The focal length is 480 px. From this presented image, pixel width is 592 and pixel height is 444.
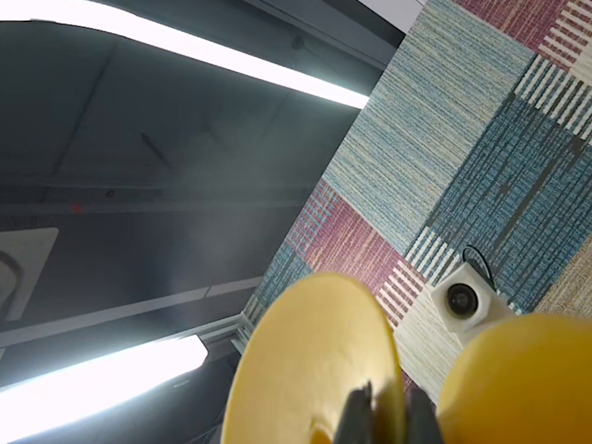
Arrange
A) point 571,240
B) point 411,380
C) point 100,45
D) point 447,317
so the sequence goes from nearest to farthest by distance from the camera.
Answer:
point 447,317, point 571,240, point 411,380, point 100,45

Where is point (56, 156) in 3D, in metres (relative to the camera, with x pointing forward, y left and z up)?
(2.843, 1.246, 0.361)

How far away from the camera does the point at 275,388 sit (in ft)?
0.445

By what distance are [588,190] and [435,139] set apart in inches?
10.15

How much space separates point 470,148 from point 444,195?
8.8 centimetres

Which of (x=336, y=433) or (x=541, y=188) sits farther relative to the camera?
(x=541, y=188)

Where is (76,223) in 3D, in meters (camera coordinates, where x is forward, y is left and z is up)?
(2.460, 0.970, 0.021)

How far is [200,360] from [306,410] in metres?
0.834

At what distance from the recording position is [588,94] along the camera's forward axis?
0.644 meters

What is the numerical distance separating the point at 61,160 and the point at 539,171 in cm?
273.8

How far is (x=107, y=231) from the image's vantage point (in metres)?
2.630

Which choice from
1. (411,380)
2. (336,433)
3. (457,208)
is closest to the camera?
(336,433)

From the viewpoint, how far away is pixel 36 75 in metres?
2.510

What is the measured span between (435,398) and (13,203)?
1.896 metres

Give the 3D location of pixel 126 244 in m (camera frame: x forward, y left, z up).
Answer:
(2.792, 0.855, -0.080)

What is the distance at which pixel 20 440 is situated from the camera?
2.391 feet

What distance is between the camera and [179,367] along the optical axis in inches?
35.37

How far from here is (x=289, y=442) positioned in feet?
0.430

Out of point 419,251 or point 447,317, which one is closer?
point 447,317

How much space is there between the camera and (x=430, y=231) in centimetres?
81.1

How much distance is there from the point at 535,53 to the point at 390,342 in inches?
29.40

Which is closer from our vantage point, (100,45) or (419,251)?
(419,251)

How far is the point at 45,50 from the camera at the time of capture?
245.6cm
